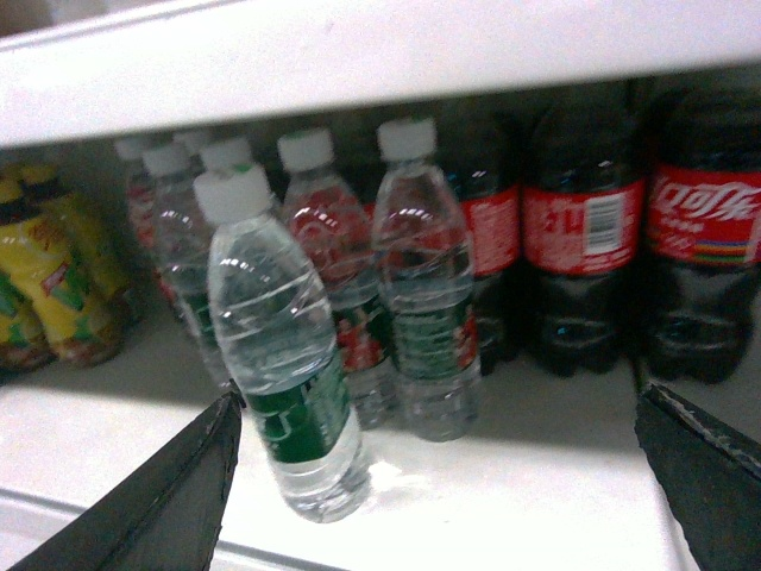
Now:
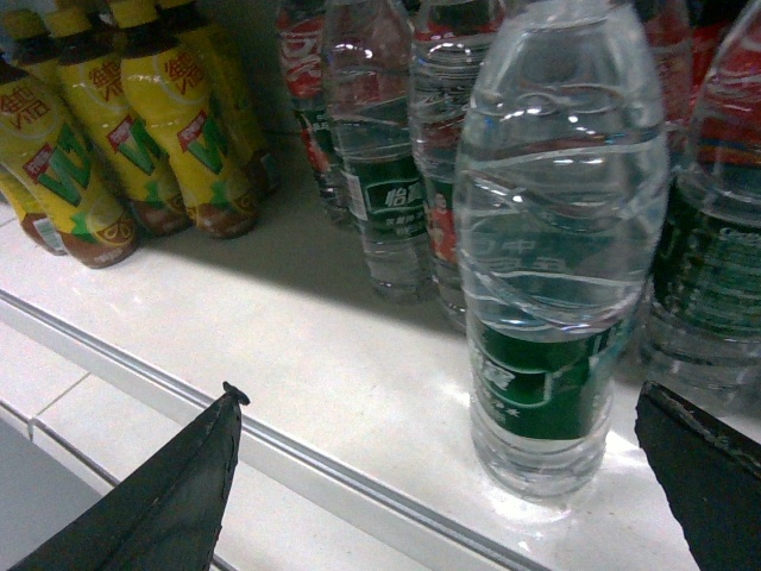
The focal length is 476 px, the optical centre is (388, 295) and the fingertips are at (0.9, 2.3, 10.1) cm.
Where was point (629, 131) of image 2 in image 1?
[291, 278]
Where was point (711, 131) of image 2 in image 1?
[381, 264]
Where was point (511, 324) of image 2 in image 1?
[260, 389]
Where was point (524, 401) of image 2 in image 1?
[278, 436]
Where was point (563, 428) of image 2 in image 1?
[309, 451]
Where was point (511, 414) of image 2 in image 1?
[276, 448]
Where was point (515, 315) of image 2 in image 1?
[262, 384]
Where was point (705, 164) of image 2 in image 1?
[384, 282]
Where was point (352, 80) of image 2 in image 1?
[173, 241]
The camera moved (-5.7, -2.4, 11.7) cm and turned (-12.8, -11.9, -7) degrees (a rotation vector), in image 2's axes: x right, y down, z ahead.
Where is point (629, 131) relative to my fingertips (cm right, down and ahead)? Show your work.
Match in image 1: (291, 278)
Lens distortion: small
With the camera's turn undone = (291, 278) rotated by (12.8, 11.9, 7) degrees = (399, 164)
Disparity in x = 399 − 629 = -230 px
Pixels from centre = 399 − 388 = 11 px
Depth = (focal length × move right − pixels from centre × move ahead) / disparity = (476 × (-5.7) − 11 × 11.7) / (-230) = (-2713.2 − 128.7) / (-230) = -2841.9 / (-230) = 12.4 cm
Right of the camera = (x − centre x) × depth / focal length = (629 − 388) × 12.4 / 476 = 6.3 cm
Down from the camera = (y − centre y) × depth / focal length = (131 − 295) × 12.4 / 476 = -4.3 cm
From the fingertips = (right, down, depth) − fingertips = (6.3, -4.3, 12.4) − (0.9, 2.3, 10.1) = (5.4, -6.6, 2.3) cm
Would the fingertips close on that exact spot? no
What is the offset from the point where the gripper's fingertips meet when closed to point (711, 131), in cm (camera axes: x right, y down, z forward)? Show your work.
Match in image 1: (381, 264)
Lens distortion: small
With the camera's turn undone = (381, 264) rotated by (12.8, 11.9, 7) degrees = (494, 158)
Disparity in x = 494 − 711 = -217 px
Pixels from centre = 494 − 388 = 106 px
Depth = (focal length × move right − pixels from centre × move ahead) / disparity = (476 × (-5.7) − 106 × 11.7) / (-217) = (-2713.2 − 1240.2) / (-217) = -3953.4 / (-217) = 18.2 cm
Right of the camera ≈ 12.5 cm
Down from the camera ≈ -6.4 cm
From the fingertips = (right, down, depth) − fingertips = (12.5, -6.4, 18.2) − (0.9, 2.3, 10.1) = (11.6, -8.7, 8.1) cm
Would the fingertips close on that exact spot? no
